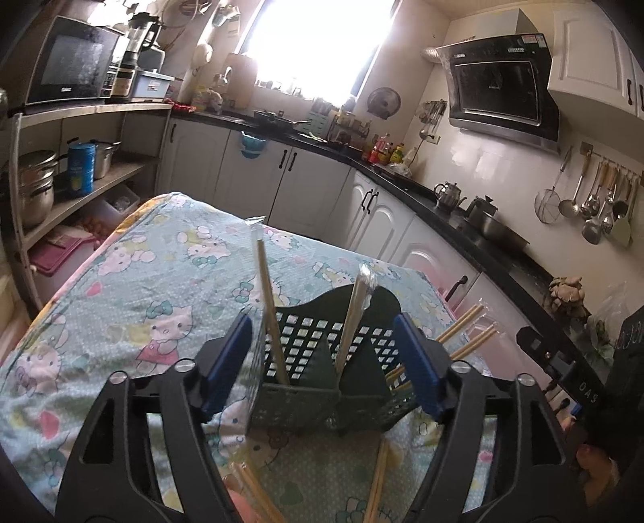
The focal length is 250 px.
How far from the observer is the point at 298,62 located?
1.67 m

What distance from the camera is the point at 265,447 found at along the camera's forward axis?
0.622 ft

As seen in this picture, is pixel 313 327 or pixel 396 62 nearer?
pixel 313 327

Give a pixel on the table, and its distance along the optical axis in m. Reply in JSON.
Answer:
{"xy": [120, 281], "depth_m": 0.278}

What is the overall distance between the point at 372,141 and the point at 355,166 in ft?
2.08

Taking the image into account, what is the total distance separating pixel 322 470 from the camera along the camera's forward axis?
184 mm

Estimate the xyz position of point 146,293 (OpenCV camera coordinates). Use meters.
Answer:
(-0.251, 0.053, 0.290)

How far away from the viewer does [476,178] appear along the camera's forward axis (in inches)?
48.07

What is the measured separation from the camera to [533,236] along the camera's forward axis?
2.720 ft

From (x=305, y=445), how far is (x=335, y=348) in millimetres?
116

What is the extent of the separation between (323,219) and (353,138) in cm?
77.0

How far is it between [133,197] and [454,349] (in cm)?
149.6

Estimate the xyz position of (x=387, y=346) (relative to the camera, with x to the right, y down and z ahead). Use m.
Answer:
(0.074, 0.101, 0.260)

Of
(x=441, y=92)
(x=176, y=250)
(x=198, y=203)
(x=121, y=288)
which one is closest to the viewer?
(x=121, y=288)

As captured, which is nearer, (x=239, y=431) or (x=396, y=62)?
(x=239, y=431)

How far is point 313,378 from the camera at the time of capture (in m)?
0.22

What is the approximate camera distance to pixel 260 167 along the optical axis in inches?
58.40

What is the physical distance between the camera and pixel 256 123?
1.44 meters
